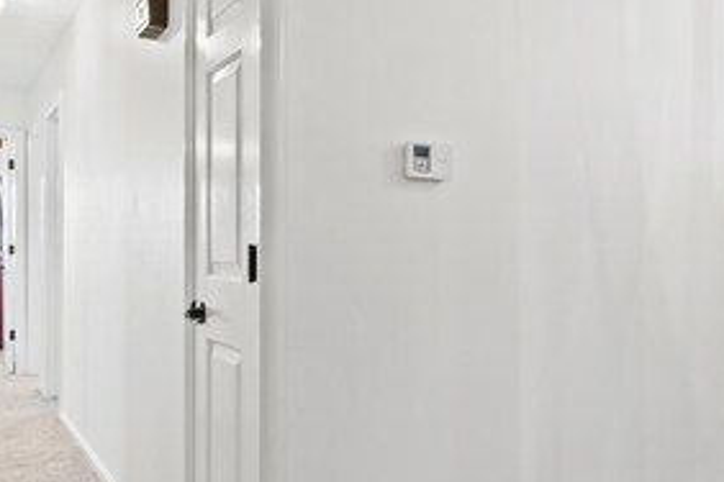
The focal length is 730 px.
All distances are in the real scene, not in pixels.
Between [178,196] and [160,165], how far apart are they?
286 mm

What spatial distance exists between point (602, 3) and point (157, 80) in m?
1.72

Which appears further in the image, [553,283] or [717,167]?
[717,167]

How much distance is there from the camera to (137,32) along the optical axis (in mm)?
3124

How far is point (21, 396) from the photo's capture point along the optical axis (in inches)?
241

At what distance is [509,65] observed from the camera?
2.19 m

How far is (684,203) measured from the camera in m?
2.64

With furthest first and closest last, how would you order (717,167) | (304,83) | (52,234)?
(52,234), (717,167), (304,83)

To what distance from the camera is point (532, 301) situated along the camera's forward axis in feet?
7.31

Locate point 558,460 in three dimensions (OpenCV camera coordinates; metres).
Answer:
(0.64, 0.70, 2.28)

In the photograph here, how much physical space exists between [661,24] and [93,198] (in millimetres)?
2998

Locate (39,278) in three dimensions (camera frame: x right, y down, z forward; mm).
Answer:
(-2571, 301, 6442)

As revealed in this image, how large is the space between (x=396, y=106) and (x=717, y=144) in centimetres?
155

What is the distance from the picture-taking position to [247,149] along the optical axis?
2088 millimetres

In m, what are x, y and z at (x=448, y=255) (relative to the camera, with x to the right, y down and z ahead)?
(0.25, 0.04, 2.06)

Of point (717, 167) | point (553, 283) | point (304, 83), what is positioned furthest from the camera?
point (717, 167)

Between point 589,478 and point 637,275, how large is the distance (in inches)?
28.3

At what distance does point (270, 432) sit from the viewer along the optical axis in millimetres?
1864

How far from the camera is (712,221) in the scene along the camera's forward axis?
2744 millimetres

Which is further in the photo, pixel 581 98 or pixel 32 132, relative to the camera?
pixel 32 132

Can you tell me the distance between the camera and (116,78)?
12.0 ft

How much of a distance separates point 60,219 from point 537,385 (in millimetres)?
4582

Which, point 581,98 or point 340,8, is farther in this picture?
point 581,98
